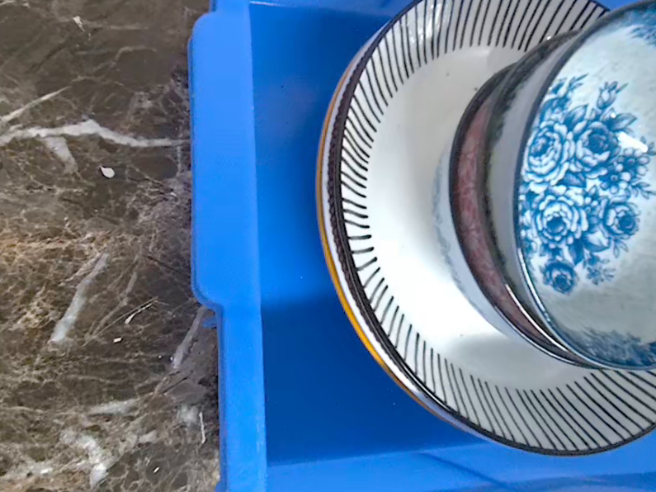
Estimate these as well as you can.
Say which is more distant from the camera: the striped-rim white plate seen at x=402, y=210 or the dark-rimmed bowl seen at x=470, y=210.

The striped-rim white plate.

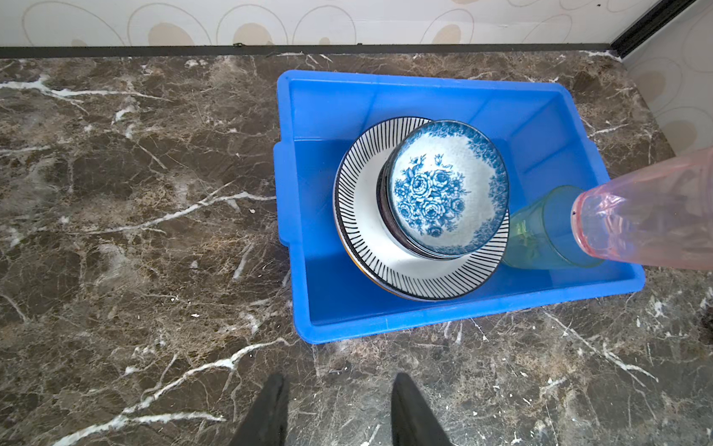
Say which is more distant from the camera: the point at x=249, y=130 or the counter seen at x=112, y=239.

The point at x=249, y=130.

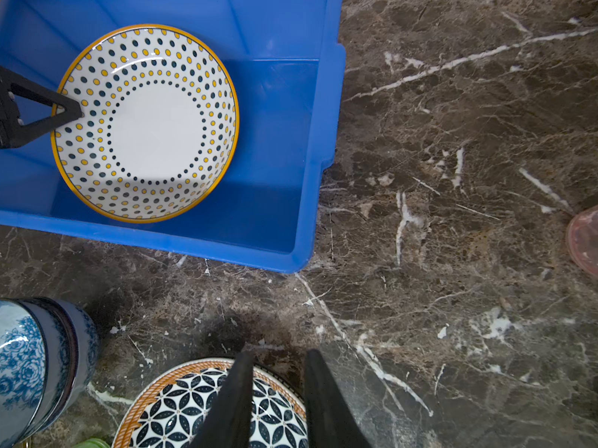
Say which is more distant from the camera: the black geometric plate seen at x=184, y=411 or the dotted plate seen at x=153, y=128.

The dotted plate.

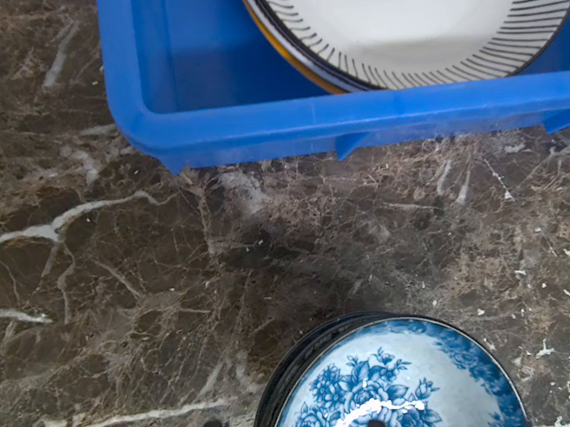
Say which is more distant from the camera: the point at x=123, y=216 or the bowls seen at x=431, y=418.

The point at x=123, y=216.

